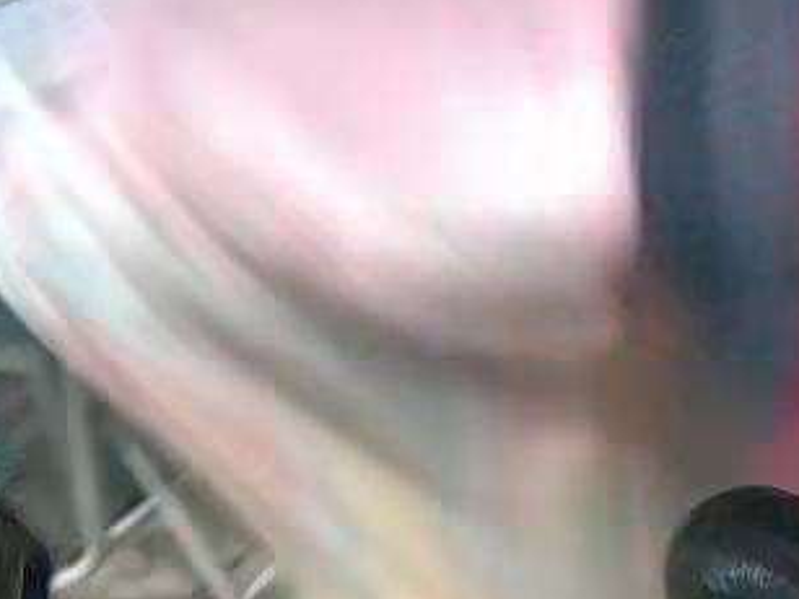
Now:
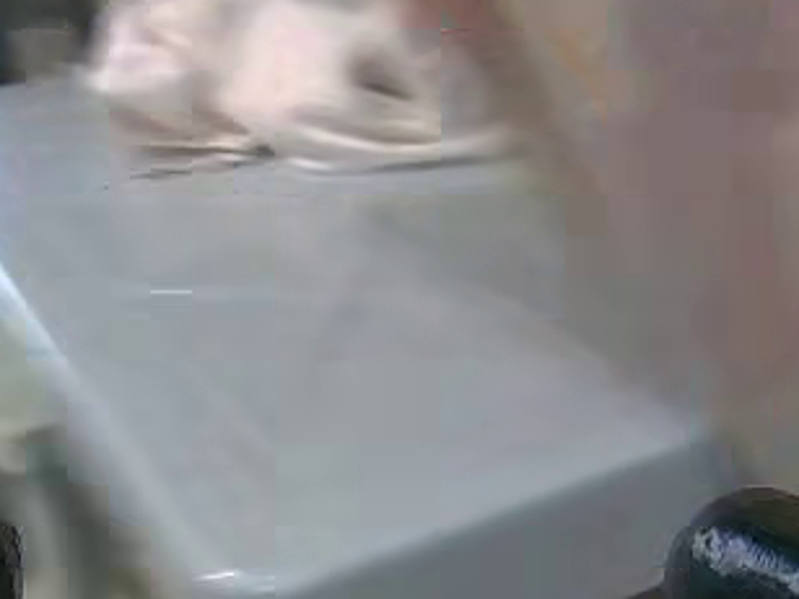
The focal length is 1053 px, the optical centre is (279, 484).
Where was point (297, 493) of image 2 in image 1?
out of view
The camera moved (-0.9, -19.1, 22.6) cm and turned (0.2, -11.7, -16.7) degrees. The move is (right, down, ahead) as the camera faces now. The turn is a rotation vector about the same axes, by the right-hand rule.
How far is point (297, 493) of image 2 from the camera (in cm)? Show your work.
Same point in image 1: out of view, so can't triangulate
Estimated depth ≈ 26.1 cm
